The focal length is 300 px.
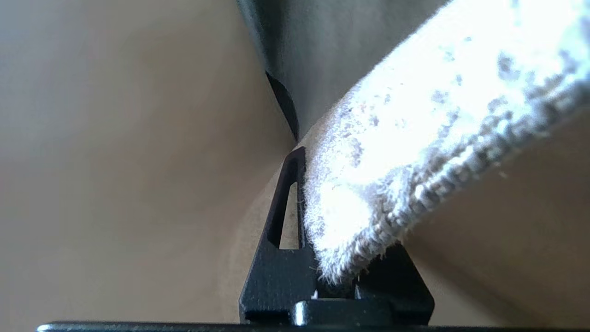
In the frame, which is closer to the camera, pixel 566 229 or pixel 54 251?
pixel 54 251

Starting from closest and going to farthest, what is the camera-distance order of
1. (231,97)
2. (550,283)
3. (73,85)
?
(73,85) → (231,97) → (550,283)

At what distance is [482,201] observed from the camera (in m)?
0.464

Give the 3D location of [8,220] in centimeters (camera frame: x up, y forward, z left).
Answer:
(-4.3, 23.4, 23.2)

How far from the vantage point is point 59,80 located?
215 mm

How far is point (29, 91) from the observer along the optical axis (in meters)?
0.209

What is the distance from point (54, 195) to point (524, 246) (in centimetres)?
61.2

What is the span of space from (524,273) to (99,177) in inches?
25.79

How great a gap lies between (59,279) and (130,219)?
0.082m

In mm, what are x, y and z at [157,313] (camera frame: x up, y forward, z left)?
(-207, 412, 198)

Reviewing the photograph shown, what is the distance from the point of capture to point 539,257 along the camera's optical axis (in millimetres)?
456

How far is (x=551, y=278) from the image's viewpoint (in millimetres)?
472

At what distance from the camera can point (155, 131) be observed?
282 millimetres

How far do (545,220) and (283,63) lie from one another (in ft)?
1.632

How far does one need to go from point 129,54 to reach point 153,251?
22.9 centimetres

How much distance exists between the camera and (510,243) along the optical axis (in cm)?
48.4

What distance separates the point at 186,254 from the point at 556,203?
474 mm

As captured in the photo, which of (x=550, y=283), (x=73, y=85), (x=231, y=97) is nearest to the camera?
(x=73, y=85)

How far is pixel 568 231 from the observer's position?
0.378 meters

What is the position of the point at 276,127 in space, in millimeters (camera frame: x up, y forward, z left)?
(53, 406, 30)

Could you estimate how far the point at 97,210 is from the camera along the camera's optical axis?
0.280m

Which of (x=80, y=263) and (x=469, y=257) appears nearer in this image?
(x=80, y=263)

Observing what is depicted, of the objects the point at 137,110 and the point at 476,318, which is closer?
the point at 137,110
